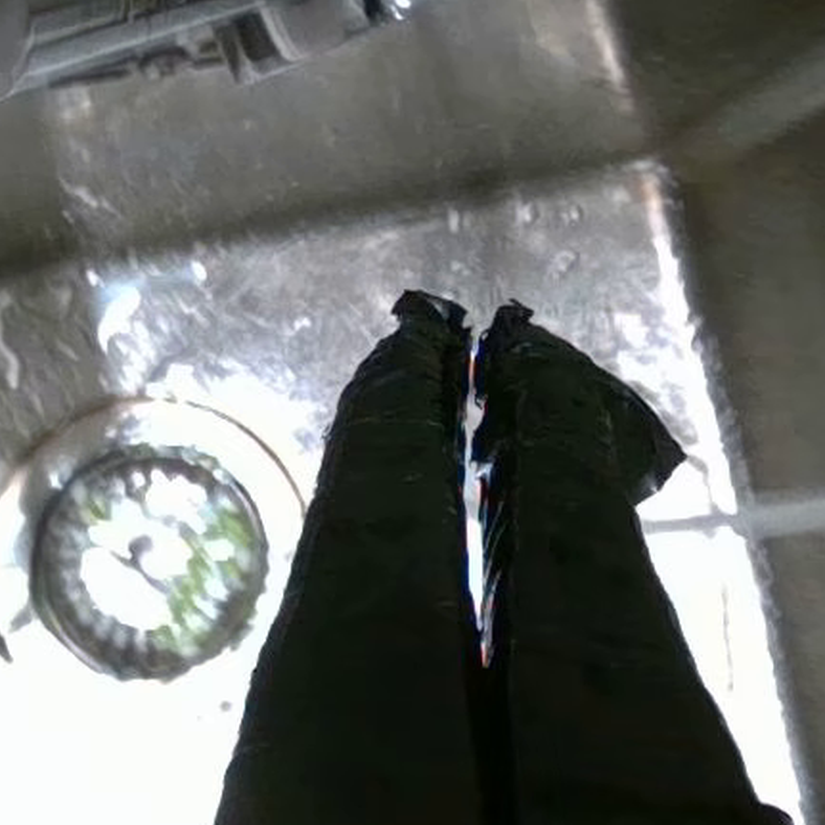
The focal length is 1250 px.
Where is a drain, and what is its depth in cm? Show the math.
Location: (144, 529)
Opposite edges: (115, 679), (165, 402)
Apparent size = √((165 - 115)² + (679 - 402)²) = 281 px
True size ≈ 9.9 cm
Distance = focal length · true size / apparent size = 1250 · 9.9 / 281 = 44.0 cm
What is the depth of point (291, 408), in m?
0.455
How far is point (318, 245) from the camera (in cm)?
45.3
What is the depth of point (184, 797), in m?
0.443
